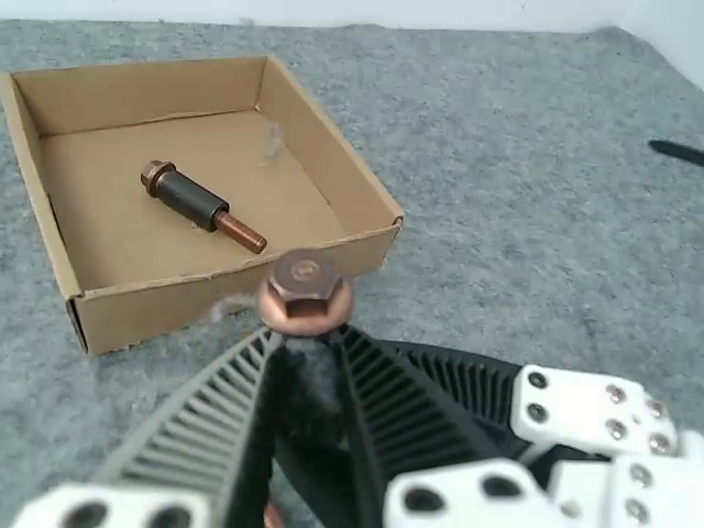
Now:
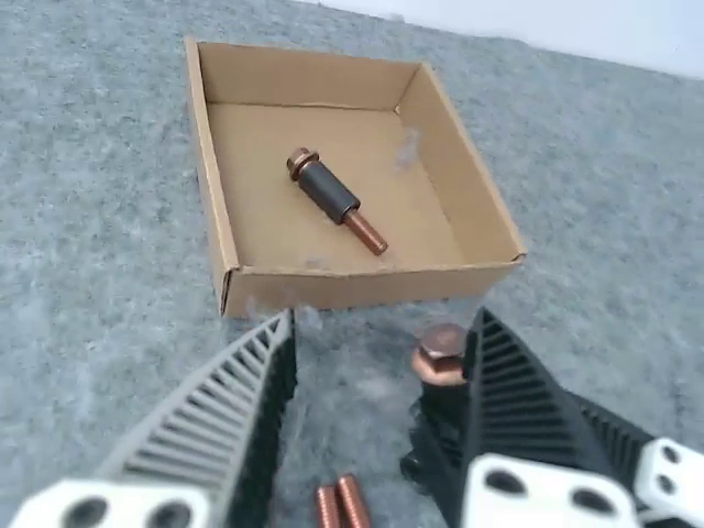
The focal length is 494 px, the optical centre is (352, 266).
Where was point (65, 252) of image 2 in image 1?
out of view
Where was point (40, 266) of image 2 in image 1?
out of view
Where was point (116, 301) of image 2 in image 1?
out of view
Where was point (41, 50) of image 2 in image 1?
out of view
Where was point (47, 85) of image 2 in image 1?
out of view
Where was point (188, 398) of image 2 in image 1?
on the gripper
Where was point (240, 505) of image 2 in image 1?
on the gripper
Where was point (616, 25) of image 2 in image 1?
out of view
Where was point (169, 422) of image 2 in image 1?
on the gripper
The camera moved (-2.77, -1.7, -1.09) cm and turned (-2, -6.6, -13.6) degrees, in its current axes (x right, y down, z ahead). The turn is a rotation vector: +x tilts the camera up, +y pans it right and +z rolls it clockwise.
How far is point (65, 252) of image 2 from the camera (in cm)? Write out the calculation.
In image 1: out of view, so can't triangulate
Depth by eye ≈ 21.9 cm
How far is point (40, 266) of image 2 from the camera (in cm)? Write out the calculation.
In image 1: out of view, so can't triangulate
Depth by eye ≈ 21.2 cm
